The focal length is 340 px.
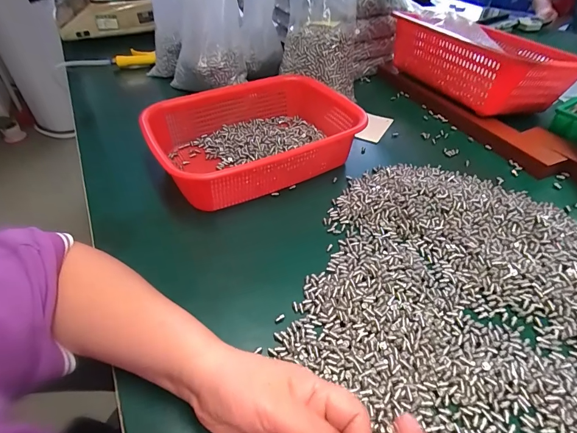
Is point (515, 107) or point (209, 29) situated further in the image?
point (209, 29)

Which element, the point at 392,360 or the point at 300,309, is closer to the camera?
the point at 392,360

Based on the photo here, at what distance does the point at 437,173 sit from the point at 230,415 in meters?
0.42

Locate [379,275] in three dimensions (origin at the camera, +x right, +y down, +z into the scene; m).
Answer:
(0.096, 0.063, 0.360)

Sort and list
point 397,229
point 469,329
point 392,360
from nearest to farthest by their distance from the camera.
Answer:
point 392,360
point 469,329
point 397,229

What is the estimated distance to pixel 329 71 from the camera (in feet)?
2.05

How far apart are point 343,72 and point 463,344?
0.50 m

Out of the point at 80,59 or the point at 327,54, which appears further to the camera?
the point at 80,59

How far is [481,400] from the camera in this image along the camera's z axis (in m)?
0.28

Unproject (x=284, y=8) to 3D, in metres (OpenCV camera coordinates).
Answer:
(-0.009, -0.498, 0.819)

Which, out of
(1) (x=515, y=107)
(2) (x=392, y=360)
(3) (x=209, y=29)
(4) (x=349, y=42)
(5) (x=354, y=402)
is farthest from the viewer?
(3) (x=209, y=29)

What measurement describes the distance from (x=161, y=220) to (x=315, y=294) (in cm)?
21.5

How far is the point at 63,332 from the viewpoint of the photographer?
0.27 m

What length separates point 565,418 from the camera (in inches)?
10.41

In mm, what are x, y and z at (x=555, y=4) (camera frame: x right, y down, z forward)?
(1247, -987, 1628)

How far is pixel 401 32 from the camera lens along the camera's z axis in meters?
0.68

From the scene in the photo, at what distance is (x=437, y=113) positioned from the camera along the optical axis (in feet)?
2.05

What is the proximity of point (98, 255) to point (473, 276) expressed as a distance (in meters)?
0.38

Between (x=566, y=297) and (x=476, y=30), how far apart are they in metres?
0.59

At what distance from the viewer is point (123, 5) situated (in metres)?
0.96

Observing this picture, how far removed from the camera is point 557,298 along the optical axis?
13.37 inches

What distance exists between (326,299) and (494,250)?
7.90 inches

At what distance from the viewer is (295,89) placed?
0.58m
